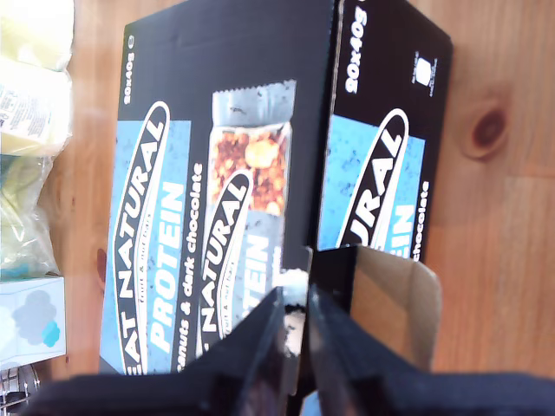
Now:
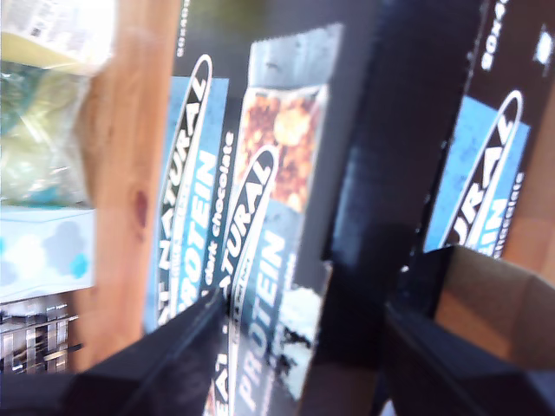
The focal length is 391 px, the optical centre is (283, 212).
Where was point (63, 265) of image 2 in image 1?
[35, 335]
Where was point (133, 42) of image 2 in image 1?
[87, 120]
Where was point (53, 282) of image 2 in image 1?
[26, 353]
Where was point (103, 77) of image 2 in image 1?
[64, 155]
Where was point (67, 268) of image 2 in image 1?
[39, 337]
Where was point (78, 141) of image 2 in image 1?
[45, 215]
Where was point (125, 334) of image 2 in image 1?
hidden
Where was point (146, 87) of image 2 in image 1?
[99, 155]
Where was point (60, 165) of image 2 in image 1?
[28, 238]
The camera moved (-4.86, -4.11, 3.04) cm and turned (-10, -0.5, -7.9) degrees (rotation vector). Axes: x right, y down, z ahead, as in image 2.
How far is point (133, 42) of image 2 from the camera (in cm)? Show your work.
Same point in image 1: (87, 120)
Lens distortion: small
Corrected for the turn = (87, 120) rotated by (10, 0.5, 7.9) degrees = (99, 17)
Disparity in x = 99 − 133 = -34 px
Pixels from centre = 99 − 283 = -184 px
Depth = (focal length × move right − pixels from centre × move ahead) ÷ disparity = (391 × (-4.86) − (-184) × 3.04) ÷ (-34) = (-1900.26 − (-559.36)) ÷ (-34) = -1340.9 ÷ (-34) = 39.4 cm
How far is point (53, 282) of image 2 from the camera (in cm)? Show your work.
Same point in image 1: (26, 353)
Lens distortion: small
Corrected for the turn = (26, 353) rotated by (10, 0.5, 7.9) degrees = (29, 245)
Disparity in y = 245 − 282 = -37 px
Pixels from centre = 245 − 212 = 33 px
Depth = (focal length × move down − pixels from centre × move ahead) ÷ disparity = (391 × (-4.11) − 33 × 3.04) ÷ (-37) = (-1607.01 − 100.32) ÷ (-37) = -1707.33 ÷ (-37) = 46.1 cm
